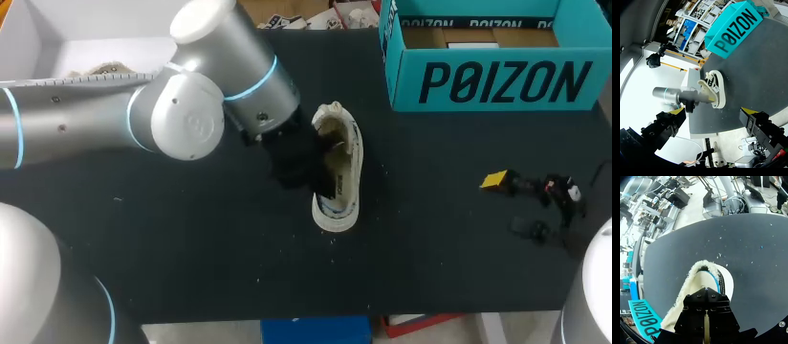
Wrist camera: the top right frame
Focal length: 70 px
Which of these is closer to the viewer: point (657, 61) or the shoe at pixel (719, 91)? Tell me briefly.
The shoe at pixel (719, 91), by the look of it.
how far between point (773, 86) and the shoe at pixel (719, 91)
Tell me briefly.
About 27.2 centimeters apart.
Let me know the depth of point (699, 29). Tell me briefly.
183.7 centimeters.
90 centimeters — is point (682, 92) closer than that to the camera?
Yes.
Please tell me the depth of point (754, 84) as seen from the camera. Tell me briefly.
Around 24.0 centimeters.
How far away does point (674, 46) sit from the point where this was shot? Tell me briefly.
About 200.1 centimeters from the camera.
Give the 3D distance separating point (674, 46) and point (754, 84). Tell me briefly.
They're about 239.7 centimeters apart.
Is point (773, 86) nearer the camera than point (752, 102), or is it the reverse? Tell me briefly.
Point (773, 86), it seems.
